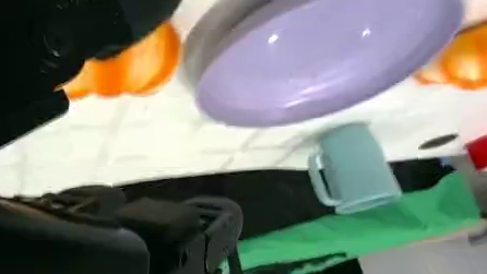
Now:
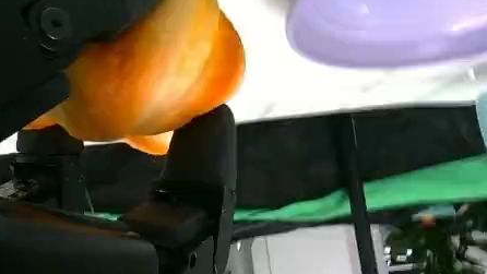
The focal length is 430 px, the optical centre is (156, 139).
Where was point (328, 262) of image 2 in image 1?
out of view
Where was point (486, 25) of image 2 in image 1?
[304, 103]
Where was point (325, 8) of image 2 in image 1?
[216, 83]
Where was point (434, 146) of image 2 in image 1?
[286, 212]
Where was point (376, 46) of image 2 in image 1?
[244, 112]
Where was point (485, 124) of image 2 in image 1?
[314, 177]
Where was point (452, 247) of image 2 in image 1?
out of view
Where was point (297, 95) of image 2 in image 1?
[189, 155]
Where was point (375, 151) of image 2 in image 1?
[244, 216]
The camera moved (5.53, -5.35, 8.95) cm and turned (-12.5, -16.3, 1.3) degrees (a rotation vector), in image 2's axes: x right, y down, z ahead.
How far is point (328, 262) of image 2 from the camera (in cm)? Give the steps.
Match in image 1: out of view, so can't triangulate
Estimated depth ≈ 201.8 cm
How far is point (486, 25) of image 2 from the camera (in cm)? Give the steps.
Match in image 1: (304, 103)
Lens distortion: too large to triangulate
Estimated depth ≈ 23.9 cm
